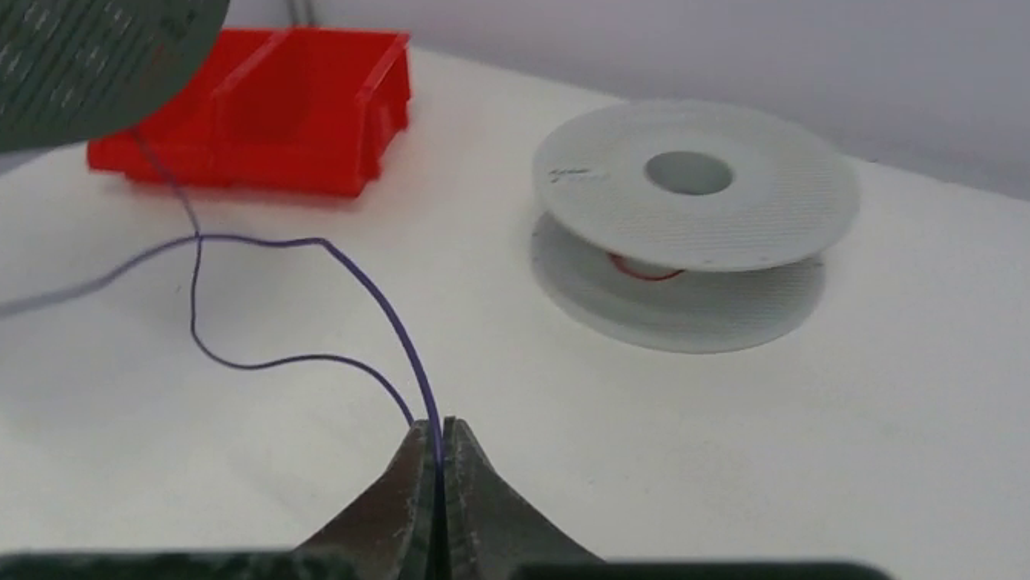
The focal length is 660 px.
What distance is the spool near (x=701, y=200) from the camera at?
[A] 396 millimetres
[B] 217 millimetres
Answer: A
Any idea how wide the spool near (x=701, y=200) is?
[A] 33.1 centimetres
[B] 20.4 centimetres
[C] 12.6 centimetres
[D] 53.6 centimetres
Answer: B
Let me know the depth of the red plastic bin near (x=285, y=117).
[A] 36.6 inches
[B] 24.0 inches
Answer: B
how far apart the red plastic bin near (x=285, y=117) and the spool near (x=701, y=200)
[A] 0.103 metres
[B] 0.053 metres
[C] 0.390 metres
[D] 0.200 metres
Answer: C
